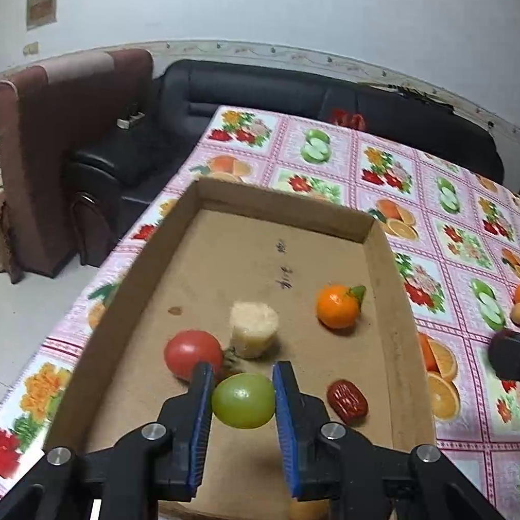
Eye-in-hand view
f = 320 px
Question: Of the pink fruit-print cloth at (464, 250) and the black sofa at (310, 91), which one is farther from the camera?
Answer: Looks like the black sofa.

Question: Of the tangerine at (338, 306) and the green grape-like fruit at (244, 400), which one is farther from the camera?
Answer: Looks like the tangerine.

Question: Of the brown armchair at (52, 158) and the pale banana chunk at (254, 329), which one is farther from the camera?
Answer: Looks like the brown armchair.

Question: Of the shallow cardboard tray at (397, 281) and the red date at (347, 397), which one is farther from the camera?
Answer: Looks like the shallow cardboard tray.

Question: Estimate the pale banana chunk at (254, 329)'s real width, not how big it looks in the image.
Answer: Just about 30mm.

